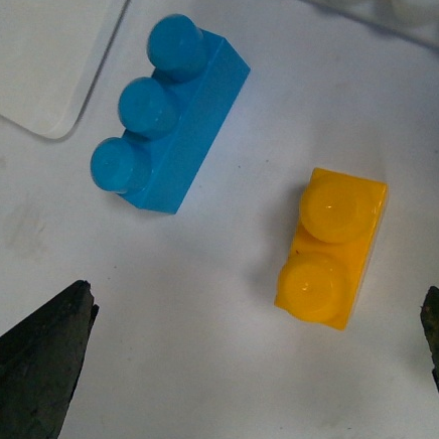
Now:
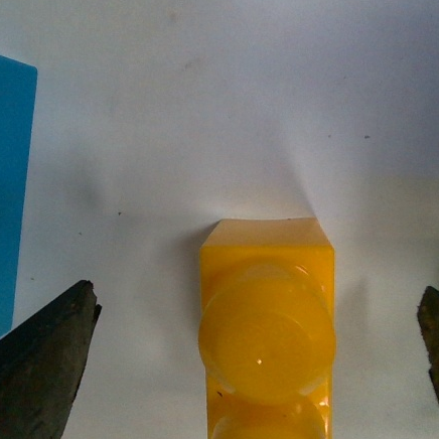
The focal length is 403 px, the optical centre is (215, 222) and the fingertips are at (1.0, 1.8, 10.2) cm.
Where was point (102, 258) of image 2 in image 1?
[246, 184]
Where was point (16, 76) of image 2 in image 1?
[241, 70]
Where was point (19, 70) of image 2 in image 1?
[243, 67]
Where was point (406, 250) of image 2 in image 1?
out of view
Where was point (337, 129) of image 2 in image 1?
[418, 143]
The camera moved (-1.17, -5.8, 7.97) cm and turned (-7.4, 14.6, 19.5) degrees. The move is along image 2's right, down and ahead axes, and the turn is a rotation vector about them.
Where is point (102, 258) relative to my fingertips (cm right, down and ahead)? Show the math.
In image 1: (246, 184)
Lens distortion: small
Without the rotation = (246, 184) rotated by (7.4, -14.6, -19.5) degrees = (120, 139)
Shift in y = 139 − 258 = -119 px
Pixels from centre = 139 − 222 = -83 px
Depth = (focal length × move down − pixels from centre × move ahead) ÷ shift = (403 × (-5.8) − (-83) × 7.97) ÷ (-119) = (-2337.4 − (-661.51)) ÷ (-119) = -1675.89 ÷ (-119) = 14.1 cm
Right of the camera = (x − centre x) × depth ÷ focal length = (102 − 215) × 14.1 ÷ 403 = -4.0 cm
Down from the camera = (y − centre y) × depth ÷ focal length = (258 − 222) × 14.1 ÷ 403 = 1.3 cm
Offset = (right, down, depth) − fingertips = (-4.0, 1.3, 14.1) − (1.0, 1.8, 10.2) = (-5.0, -0.5, 3.9) cm
Between the fingers? no
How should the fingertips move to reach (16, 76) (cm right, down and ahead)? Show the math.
In image 1: (241, 70)
Lens distortion: small
Without the rotation = (241, 70) rotated by (7.4, -14.6, -19.5) degrees = (70, 20)
Shift in y = 20 − 76 = -56 px
Pixels from centre = 20 − 222 = -202 px
Depth = (focal length × move down − pixels from centre × move ahead) ÷ shift = (403 × (-5.8) − (-202) × 7.97) ÷ (-56) = (-2337.4 − (-1609.94)) ÷ (-56) = -727.46 ÷ (-56) = 13.0 cm
Right of the camera = (x − centre x) × depth ÷ focal length = (16 − 215) × 13.0 ÷ 403 = -6.4 cm
Down from the camera = (y − centre y) × depth ÷ focal length = (76 − 222) × 13.0 ÷ 403 = -4.7 cm
Offset = (right, down, depth) − fingertips = (-6.4, -4.7, 13.0) − (1.0, 1.8, 10.2) = (-7.4, -6.5, 2.8) cm
Between the fingers? no
